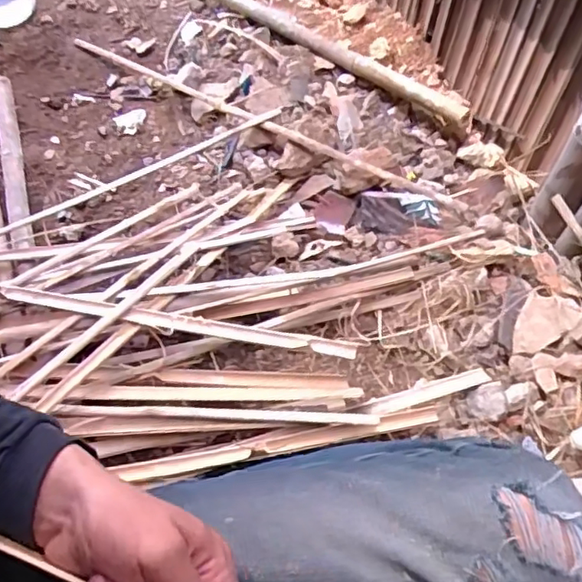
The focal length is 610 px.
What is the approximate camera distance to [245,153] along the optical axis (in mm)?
1164

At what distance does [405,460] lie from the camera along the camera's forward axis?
45.5 cm

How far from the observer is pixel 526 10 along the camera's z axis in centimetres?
97.6

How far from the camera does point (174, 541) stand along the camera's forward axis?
322 mm

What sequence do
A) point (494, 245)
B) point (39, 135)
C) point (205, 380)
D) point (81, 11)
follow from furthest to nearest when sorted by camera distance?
point (81, 11), point (39, 135), point (494, 245), point (205, 380)

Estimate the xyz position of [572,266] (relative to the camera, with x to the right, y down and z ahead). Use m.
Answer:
(0.426, -0.038, 0.958)

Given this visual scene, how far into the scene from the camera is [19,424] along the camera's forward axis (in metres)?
0.377

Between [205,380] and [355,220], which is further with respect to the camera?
[355,220]

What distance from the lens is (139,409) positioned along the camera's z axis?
85.1 cm

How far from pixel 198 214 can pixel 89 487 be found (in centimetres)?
76.0

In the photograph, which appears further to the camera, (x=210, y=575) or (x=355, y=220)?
(x=355, y=220)

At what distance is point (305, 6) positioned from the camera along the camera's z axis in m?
1.365

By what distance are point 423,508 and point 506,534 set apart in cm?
5.0

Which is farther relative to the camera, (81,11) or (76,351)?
(81,11)

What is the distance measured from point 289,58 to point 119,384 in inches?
29.65

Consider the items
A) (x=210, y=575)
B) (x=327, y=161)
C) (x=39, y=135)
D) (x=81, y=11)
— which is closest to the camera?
(x=210, y=575)

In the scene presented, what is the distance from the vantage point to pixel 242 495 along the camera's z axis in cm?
45.3

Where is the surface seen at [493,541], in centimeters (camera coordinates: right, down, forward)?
(12.3, 15.2, 39.3)

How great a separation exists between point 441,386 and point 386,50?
68.8 cm

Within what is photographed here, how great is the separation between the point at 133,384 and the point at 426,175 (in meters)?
0.605

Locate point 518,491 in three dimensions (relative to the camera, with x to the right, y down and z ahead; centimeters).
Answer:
(14.5, 12.7, 41.0)

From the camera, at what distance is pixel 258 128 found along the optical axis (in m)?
1.147

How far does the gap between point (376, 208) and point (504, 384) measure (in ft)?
1.170
